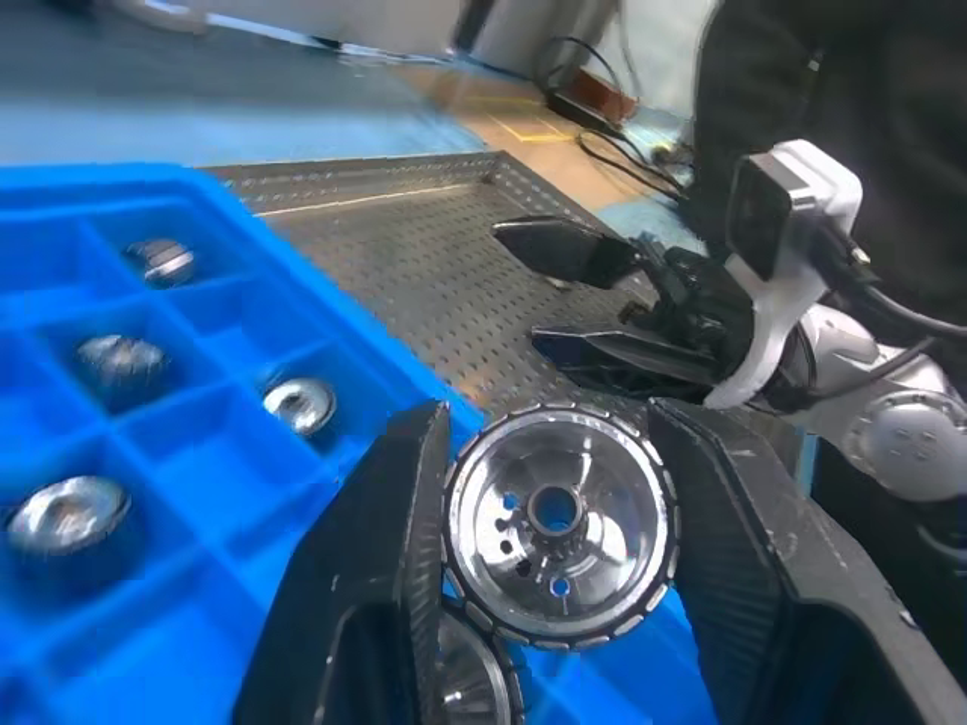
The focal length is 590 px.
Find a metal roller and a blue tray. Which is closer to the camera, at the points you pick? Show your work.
Metal roller: at (558, 523), depth ≈ 9.1 cm
Blue tray: at (198, 482), depth ≈ 23.1 cm
Comparison: 9.1 < 23.1
Closer: metal roller
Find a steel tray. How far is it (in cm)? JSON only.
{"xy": [408, 257], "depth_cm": 45.3}
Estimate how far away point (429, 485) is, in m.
0.09
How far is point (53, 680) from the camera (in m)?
0.15
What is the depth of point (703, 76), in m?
0.63
